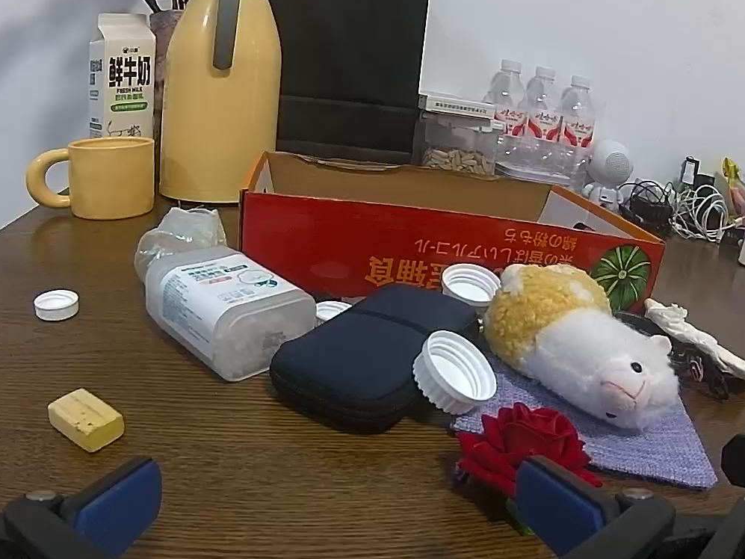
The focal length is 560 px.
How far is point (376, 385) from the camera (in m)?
0.25
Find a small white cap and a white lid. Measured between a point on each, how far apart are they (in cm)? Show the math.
Small white cap: pixel (57, 305), depth ~ 32.7 cm
White lid: pixel (453, 376), depth ~ 25.1 cm
Offset in the image plane ~ 23.7 cm
Depth offset = 32.7 - 25.1 = 7.6 cm
Distance = sqrt(offset in the image plane**2 + depth offset**2) = sqrt(23.7**2 + 7.6**2) = 24.9 cm
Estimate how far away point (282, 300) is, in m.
0.29
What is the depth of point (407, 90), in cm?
71.5
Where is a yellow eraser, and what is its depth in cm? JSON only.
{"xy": [86, 418], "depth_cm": 22.3}
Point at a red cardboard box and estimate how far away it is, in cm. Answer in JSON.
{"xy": [418, 258], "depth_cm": 38.0}
